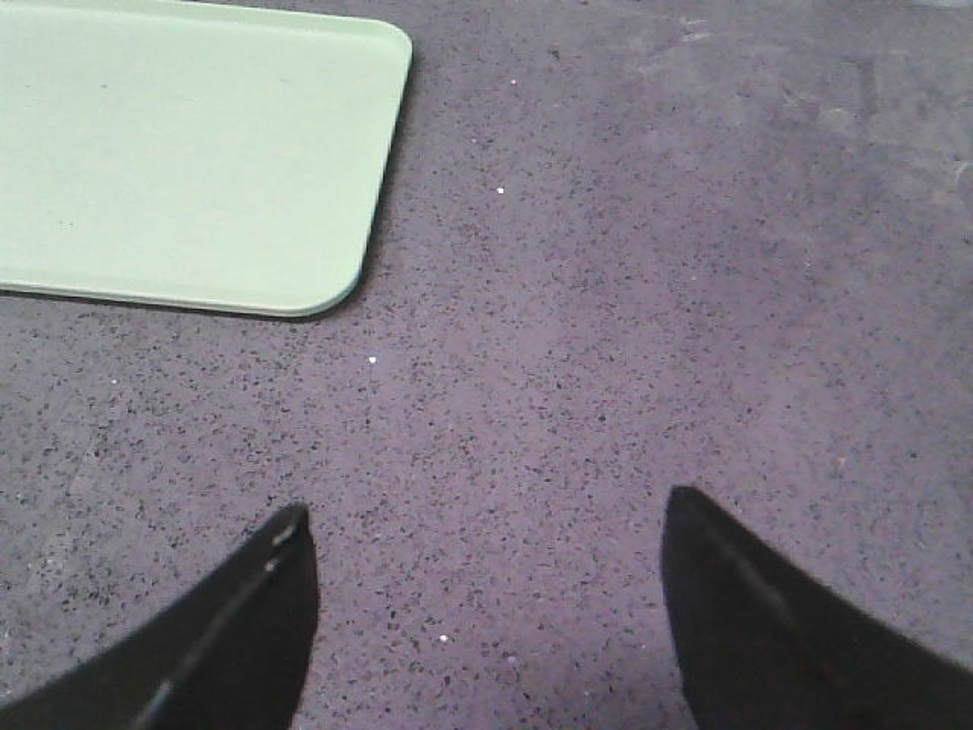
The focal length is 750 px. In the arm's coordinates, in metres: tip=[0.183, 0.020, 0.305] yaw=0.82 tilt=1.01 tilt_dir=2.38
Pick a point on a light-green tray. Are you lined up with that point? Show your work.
Light-green tray: pixel (193, 148)
Going straight down, the gripper lands: below the picture
Gap right in the picture ≈ -0.176 m
Gap up in the picture ≈ 0.329 m
Picture right, in the arm's axes = (cos(yaw), sin(yaw)) = (cos(0.82), sin(0.82)) = (0.682, 0.731)
Picture up, in the arm's axes = (-sin(yaw), cos(yaw)) = (-0.731, 0.682)
Move = gap right × picture right + gap up × picture up = -0.176 × (0.682, 0.731) + 0.329 × (-0.731, 0.682) = (-0.361, 0.096) m
Goal = tip + move = (0.183, 0.020) + (-0.361, 0.096) = (-0.178, 0.116) m
Length of the move = √((-0.361)² + 0.096²) = 0.374 m
Lined up (within 0.02 m)? 0.374 ≥ 0.02, so no
